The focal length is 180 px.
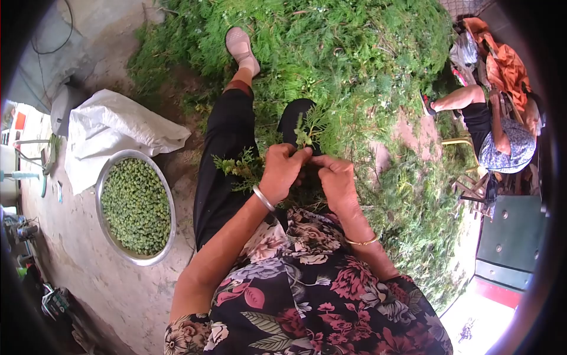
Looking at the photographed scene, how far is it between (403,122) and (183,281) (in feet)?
3.683

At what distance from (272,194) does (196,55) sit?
0.698 m

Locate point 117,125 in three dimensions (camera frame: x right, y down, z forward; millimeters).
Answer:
(-607, -170, 482)

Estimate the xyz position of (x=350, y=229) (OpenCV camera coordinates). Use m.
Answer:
(0.132, 0.105, 0.292)

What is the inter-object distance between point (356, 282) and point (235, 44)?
77.3 cm

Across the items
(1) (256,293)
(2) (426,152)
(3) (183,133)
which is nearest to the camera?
(1) (256,293)

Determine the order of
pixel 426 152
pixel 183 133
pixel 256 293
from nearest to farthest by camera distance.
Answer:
1. pixel 256 293
2. pixel 183 133
3. pixel 426 152

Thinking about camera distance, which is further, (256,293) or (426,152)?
(426,152)

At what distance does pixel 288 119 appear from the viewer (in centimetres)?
43.1

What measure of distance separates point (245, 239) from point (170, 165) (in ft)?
2.028

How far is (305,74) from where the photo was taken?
0.674 meters

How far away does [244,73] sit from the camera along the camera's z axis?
0.580 metres

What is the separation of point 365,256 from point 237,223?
0.766 ft

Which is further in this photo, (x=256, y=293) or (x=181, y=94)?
(x=181, y=94)

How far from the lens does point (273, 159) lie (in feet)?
1.010

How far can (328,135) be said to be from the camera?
0.947 feet

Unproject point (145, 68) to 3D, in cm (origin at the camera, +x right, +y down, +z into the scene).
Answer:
(-66.4, -51.7, 63.8)

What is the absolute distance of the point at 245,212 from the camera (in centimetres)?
27.9

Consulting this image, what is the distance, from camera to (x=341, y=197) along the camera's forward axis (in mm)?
282

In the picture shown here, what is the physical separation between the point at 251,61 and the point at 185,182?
54.9cm

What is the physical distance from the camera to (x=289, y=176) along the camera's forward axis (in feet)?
0.996

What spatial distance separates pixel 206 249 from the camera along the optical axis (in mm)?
249
